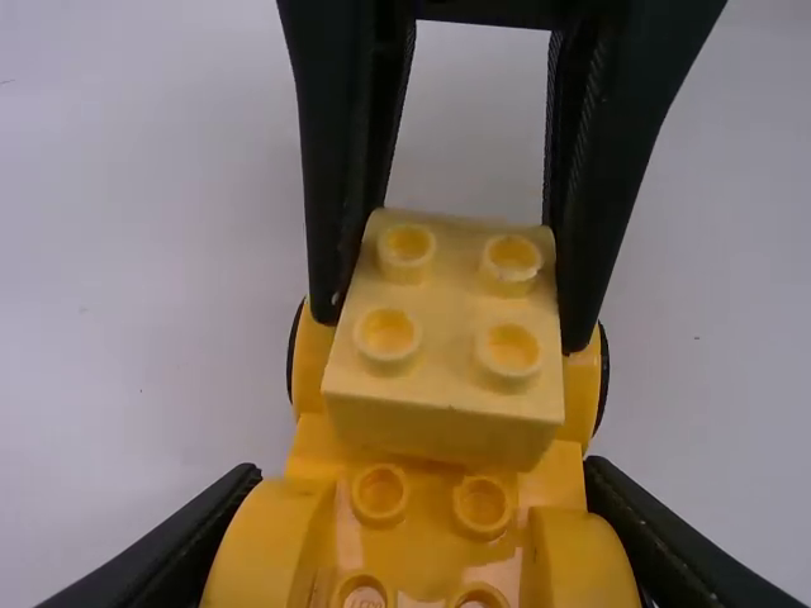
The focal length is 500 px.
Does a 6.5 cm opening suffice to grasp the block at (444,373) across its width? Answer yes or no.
Yes
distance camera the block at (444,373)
Around 66 mm
